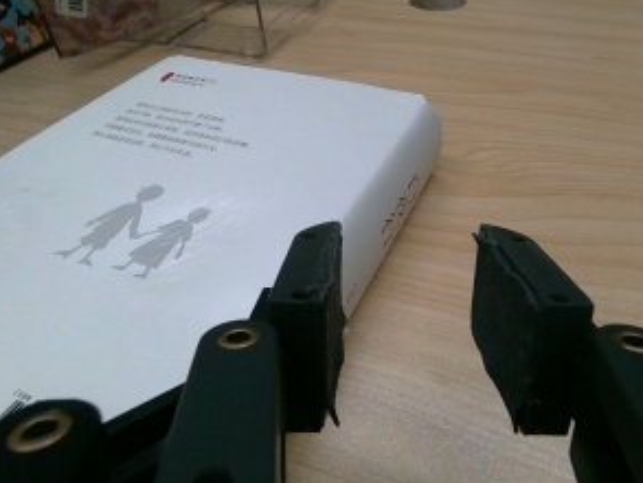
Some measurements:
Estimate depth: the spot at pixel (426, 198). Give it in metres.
0.216 metres

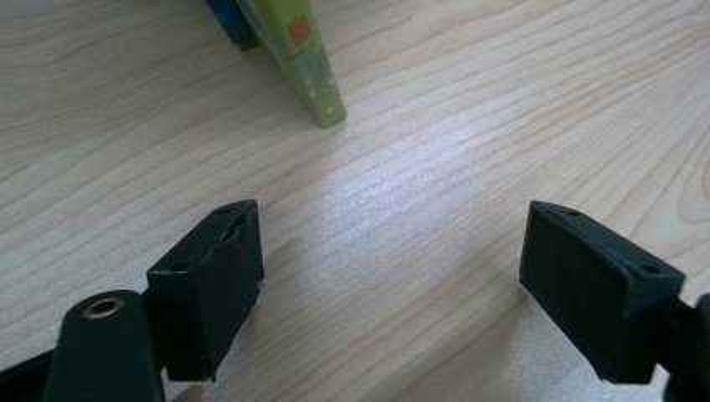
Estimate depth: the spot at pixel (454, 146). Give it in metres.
0.128 metres

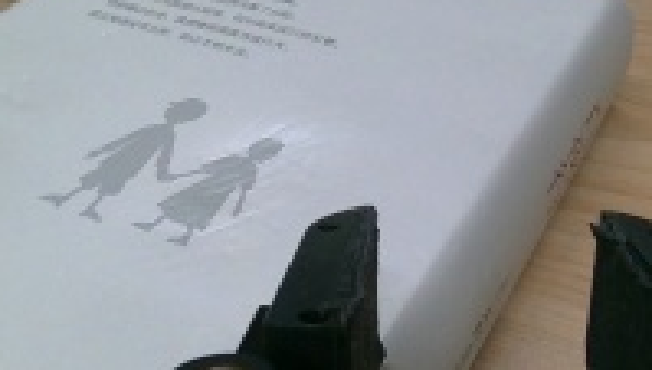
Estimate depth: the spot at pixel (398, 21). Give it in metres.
0.183 metres

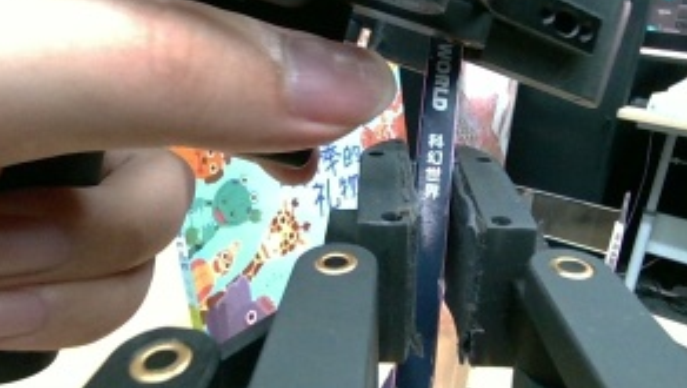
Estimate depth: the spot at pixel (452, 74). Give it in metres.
0.106 metres

